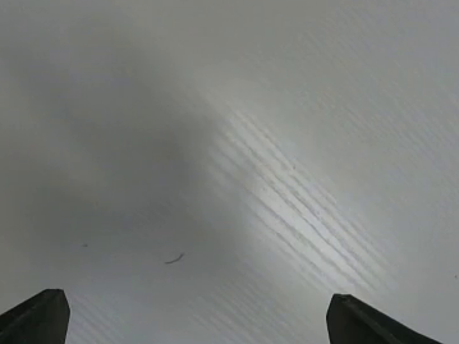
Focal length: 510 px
To be level with the tiny dark fleck located at column 177, row 260, the gripper must still advance 0.095 meters.
To be in line with the tiny dark fleck located at column 177, row 260, the fingertips should slide 0.010 meters left.
